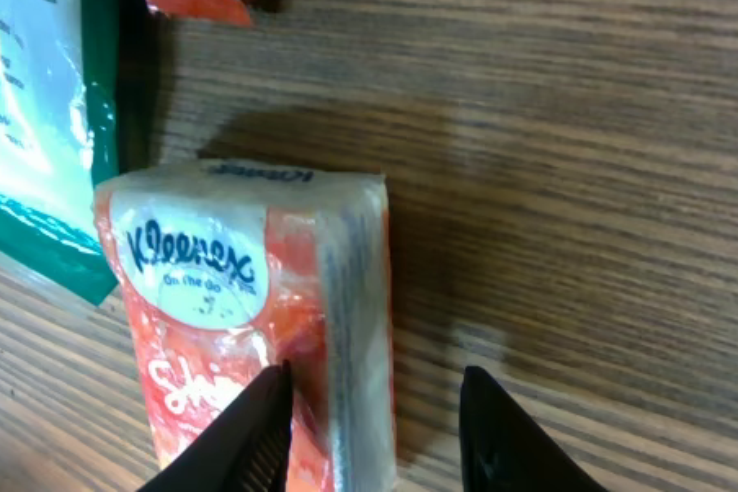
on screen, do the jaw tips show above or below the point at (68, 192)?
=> Below.
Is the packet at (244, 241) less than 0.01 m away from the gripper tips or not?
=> No.
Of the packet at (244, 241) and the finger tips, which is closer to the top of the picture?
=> The packet at (244, 241).
